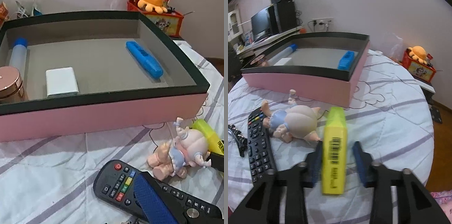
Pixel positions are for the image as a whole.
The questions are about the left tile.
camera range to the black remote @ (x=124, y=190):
7 in.
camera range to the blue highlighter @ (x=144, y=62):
12 in.
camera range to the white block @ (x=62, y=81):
9 in.
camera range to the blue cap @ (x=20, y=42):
11 in.
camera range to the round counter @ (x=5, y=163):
7 in.
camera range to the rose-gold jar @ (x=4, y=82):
7 in.
